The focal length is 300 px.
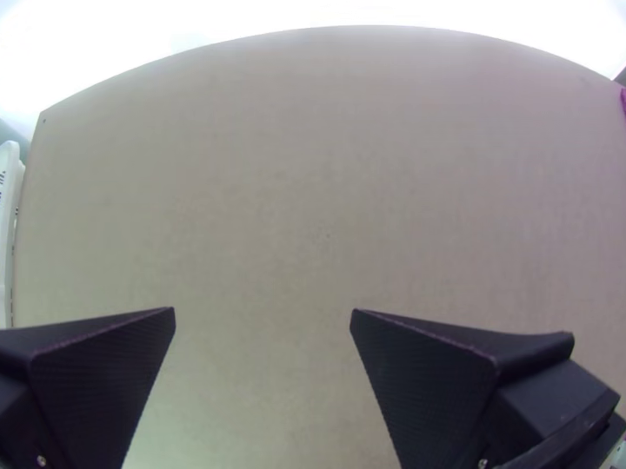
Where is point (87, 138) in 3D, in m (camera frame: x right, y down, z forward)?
(-0.269, -0.122, 0.276)

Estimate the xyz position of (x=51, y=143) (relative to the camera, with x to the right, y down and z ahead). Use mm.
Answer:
(-348, -131, 279)

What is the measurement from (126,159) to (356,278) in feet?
0.851

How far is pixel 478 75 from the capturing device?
0.283m

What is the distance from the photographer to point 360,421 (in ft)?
0.700

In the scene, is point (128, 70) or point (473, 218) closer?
point (473, 218)

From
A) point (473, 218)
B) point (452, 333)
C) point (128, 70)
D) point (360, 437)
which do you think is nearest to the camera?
point (452, 333)

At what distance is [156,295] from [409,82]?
1.083ft

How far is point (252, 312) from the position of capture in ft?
0.768

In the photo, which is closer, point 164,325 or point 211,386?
point 164,325

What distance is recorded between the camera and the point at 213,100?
0.278m

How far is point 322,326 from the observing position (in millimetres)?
231

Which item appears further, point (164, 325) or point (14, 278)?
point (14, 278)

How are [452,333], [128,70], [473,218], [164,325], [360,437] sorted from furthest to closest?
1. [128,70]
2. [473,218]
3. [360,437]
4. [164,325]
5. [452,333]

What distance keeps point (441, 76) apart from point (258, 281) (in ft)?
0.953

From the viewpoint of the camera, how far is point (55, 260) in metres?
0.245

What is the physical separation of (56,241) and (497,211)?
1.542 feet

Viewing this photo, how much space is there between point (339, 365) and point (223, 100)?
273 millimetres

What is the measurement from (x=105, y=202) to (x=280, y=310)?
21.2 cm

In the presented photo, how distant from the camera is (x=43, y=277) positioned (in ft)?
0.790

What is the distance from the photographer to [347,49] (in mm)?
289

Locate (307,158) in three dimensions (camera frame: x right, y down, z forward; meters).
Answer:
(-0.004, -0.067, 0.261)

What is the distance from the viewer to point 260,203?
0.253 metres
